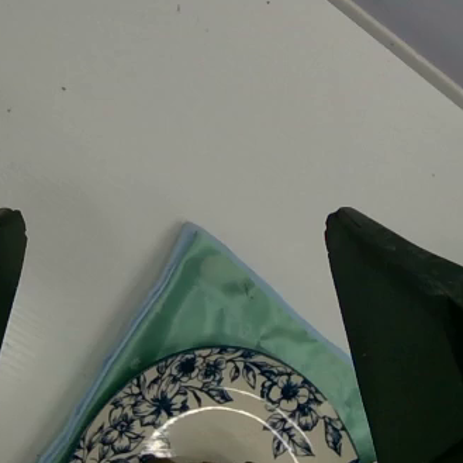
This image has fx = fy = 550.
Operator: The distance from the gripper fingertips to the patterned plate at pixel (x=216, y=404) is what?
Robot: 0.261 meters
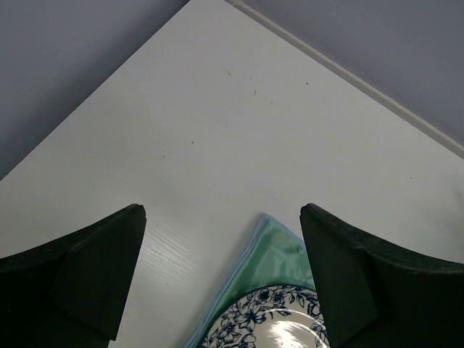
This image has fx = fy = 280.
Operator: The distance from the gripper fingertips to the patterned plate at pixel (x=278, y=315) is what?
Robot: 0.243 meters
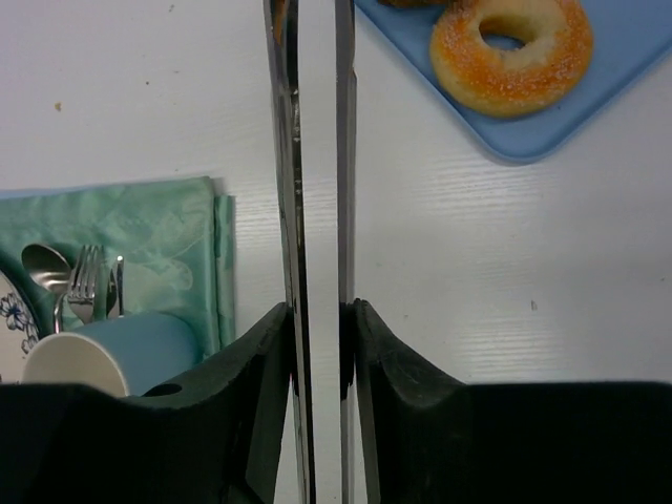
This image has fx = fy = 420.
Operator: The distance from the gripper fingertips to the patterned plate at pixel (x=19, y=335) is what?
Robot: 0.367 meters
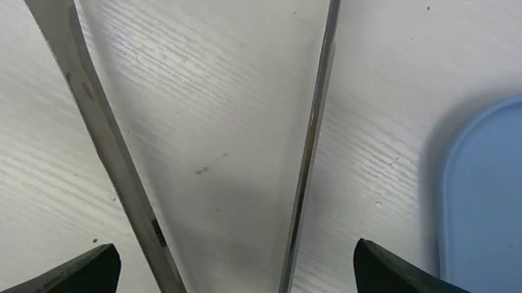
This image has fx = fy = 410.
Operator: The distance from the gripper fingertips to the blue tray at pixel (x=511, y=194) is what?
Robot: 0.119 meters
